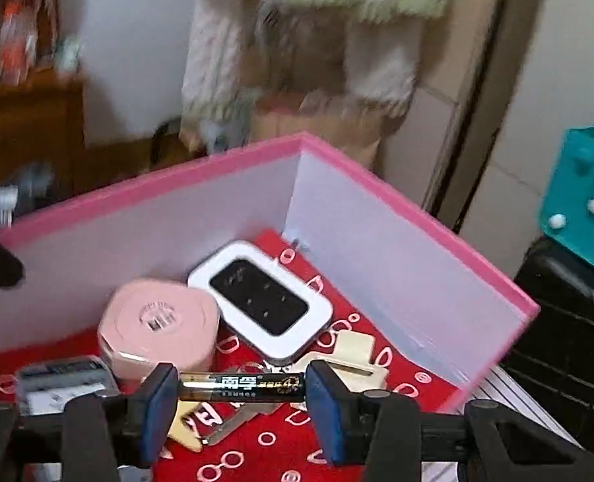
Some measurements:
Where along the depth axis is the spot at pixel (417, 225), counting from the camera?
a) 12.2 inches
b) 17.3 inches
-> a
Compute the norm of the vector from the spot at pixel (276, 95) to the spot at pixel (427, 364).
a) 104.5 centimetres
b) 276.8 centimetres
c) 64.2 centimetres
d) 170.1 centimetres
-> a
